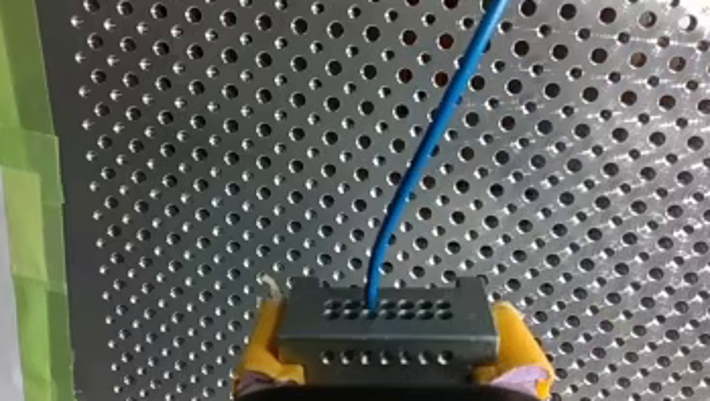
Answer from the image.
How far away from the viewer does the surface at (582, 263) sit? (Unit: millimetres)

368

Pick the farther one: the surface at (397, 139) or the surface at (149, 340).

surface at (149, 340)

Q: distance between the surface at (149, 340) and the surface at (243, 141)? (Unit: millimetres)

171

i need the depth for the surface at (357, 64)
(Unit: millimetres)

345

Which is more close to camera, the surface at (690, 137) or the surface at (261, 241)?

surface at (690, 137)

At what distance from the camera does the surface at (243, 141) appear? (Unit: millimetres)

373

